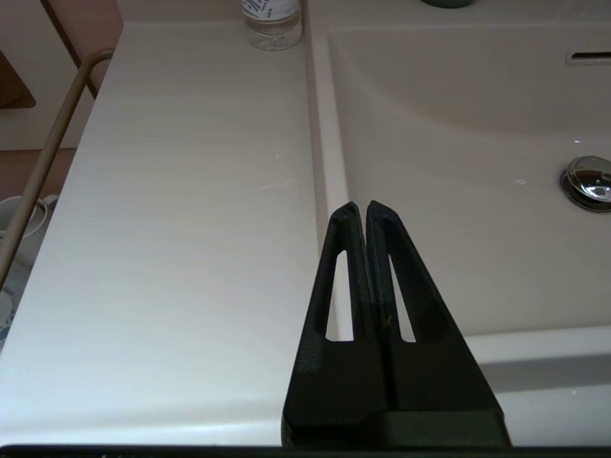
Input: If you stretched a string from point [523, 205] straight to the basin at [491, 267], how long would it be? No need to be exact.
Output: 101 millimeters
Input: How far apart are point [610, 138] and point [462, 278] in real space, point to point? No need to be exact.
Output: 311 millimeters
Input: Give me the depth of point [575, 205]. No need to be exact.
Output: 441 millimeters
